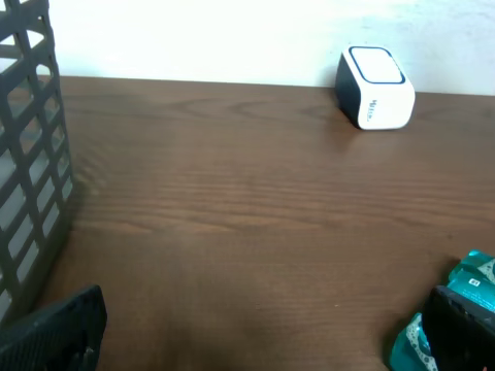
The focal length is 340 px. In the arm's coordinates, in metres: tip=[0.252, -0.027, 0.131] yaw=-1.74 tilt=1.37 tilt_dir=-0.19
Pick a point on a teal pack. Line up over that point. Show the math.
Teal pack: at (483, 278)
Where the gripper would land: below the image
Offset right in the image: about 0.149 m
Offset up in the image: about 0.075 m
Image right, in the arm's axes = (cos(yaw), sin(yaw)) = (cos(-1.74), sin(-1.74)) = (-0.168, -0.986)
Image up, in the arm's axes = (-sin(yaw), cos(yaw)) = (0.986, -0.168)
Move = offset right * image right + offset up * image up = 0.149 * (-0.168, -0.986) + 0.075 * (0.986, -0.168) = (0.049, -0.160) m
Target = tip + move = (0.252, -0.027) + (0.049, -0.160) = (0.301, -0.187) m
Length of the move = sqrt(0.049^2 + (-0.160)^2) = 0.167 m
Lined up already (within 0.02 m)? 0.167 >= 0.02, so no
